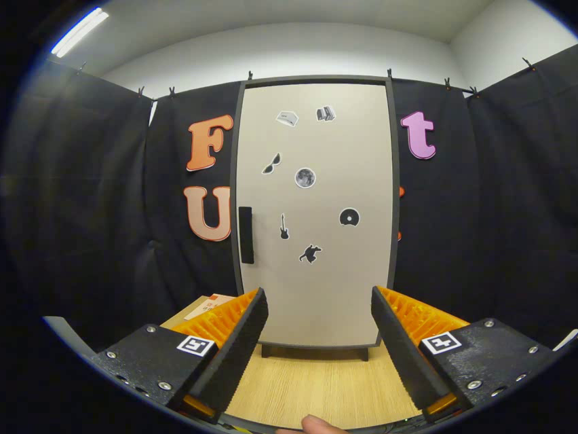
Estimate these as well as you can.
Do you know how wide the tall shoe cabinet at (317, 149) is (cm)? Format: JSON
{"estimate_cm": 34.6}
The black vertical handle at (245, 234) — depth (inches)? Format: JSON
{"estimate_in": 17.9}
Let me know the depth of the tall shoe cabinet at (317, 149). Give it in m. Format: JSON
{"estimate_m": 0.443}
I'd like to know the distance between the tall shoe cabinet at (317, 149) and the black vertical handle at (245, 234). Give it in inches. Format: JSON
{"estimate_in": 10.0}
